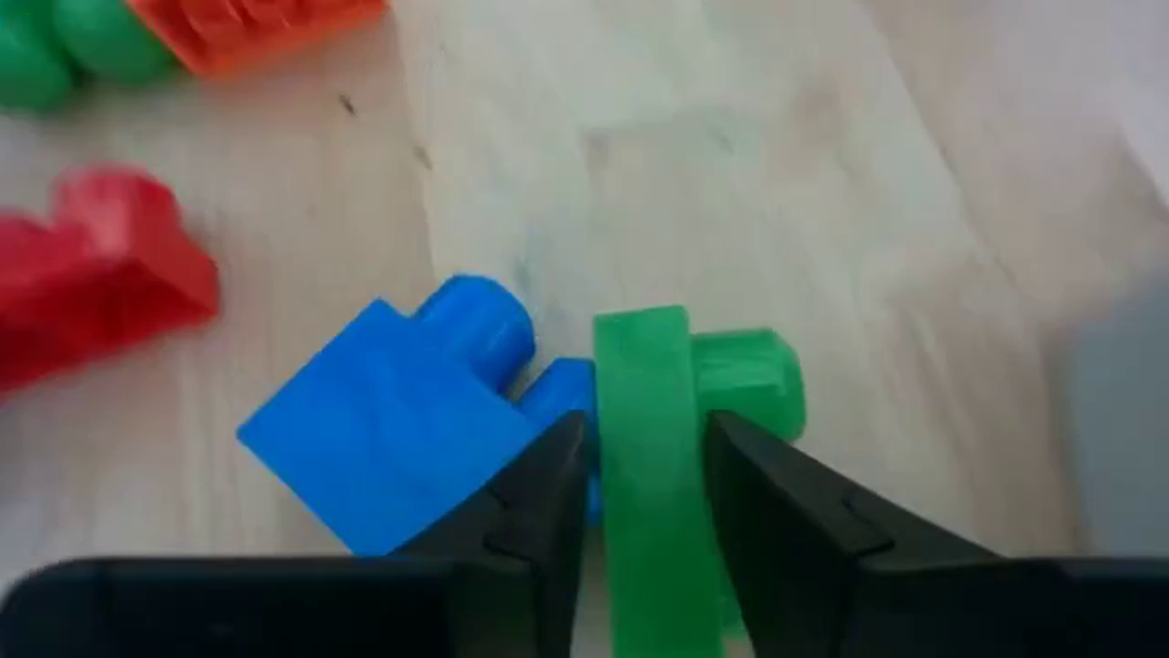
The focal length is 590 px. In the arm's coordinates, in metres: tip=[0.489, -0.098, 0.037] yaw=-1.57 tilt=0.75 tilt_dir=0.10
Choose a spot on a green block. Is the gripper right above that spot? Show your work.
Green block: at (651, 448)
Going straight down, the gripper lands at: (644, 431)
Gap right in the picture ≈ 0.001 m
Gap up in the picture ≈ -0.005 m
Picture right, in the arm's axes = (cos(yaw), sin(yaw)) = (cos(-1.57), sin(-1.57)) = (0.001, -1.000)
Picture up, in the arm's axes = (-sin(yaw), cos(yaw)) = (1.000, 0.001)
Move = gap right × picture right + gap up × picture up = 0.001 × (0.001, -1.000) + (-0.005) × (1.000, 0.001) = (-0.005, -0.001) m
New position = tip + move = (0.489, -0.098) + (-0.005, -0.001) = (0.484, -0.099) m
Distance to move = √((-0.005)² + (-0.001)²) = 0.005 m
Lined up (within 0.02 m)? 0.005 < 0.02, so yes
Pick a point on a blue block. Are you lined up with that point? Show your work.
Blue block: at (395, 439)
Going straight down, the gripper lands at: (644, 431)
Gap right in the picture ≈ -0.046 m
Gap up in the picture ≈ -0.002 m
Picture right, in the arm's axes = (cos(yaw), sin(yaw)) = (cos(-1.57), sin(-1.57)) = (0.001, -1.000)
Picture up, in the arm's axes = (-sin(yaw), cos(yaw)) = (1.000, 0.001)
Move = gap right × picture right + gap up × picture up = -0.046 × (0.001, -1.000) + (-0.002) × (1.000, 0.001) = (-0.002, 0.046) m
New position = tip + move = (0.489, -0.098) + (-0.002, 0.046) = (0.487, -0.052) m
Distance to move = √((-0.002)² + 0.046²) = 0.046 m
Lined up (within 0.02 m)? 0.046 ≥ 0.02, so no
